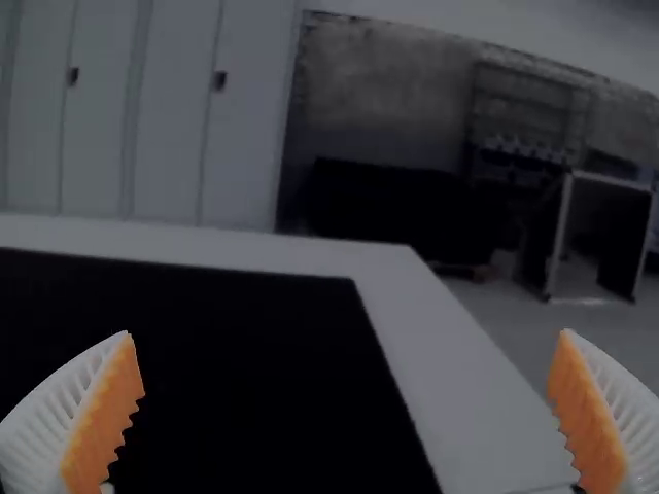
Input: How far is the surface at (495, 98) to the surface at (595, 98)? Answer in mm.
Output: 879
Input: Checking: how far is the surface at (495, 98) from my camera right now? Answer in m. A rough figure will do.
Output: 3.82
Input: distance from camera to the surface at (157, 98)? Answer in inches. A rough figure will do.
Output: 124
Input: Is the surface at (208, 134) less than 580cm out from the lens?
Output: Yes
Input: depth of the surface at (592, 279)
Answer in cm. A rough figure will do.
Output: 330
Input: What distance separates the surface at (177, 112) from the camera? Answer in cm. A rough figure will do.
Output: 321
